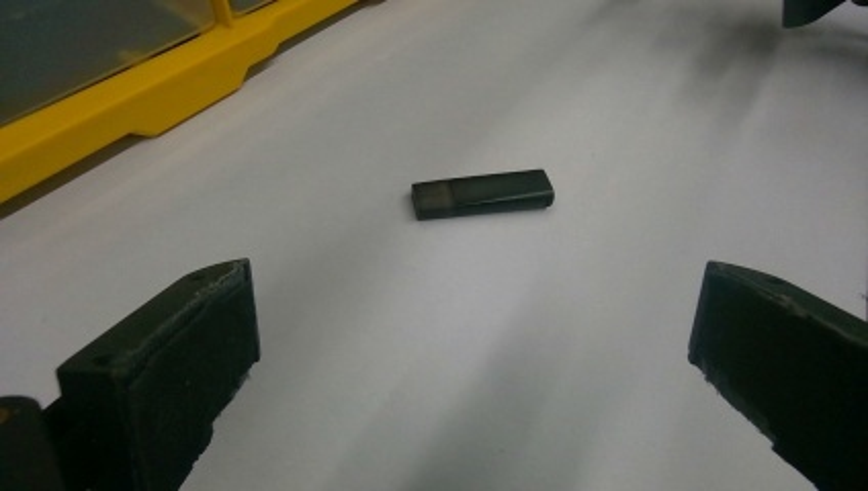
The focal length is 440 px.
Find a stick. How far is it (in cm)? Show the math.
Pixel: (482, 195)
Edge pixels: (412, 201), (552, 188)
Apparent size = sqrt((552 - 412)^2 + (201 - 188)^2) = 141 px
Real size: about 6.2 cm
Depth = focal length * real size / apparent size = 440 * 6.2 / 141 = 19.3 cm
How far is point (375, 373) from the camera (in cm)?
14.8
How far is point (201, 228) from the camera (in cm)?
17.4
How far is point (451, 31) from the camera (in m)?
0.28
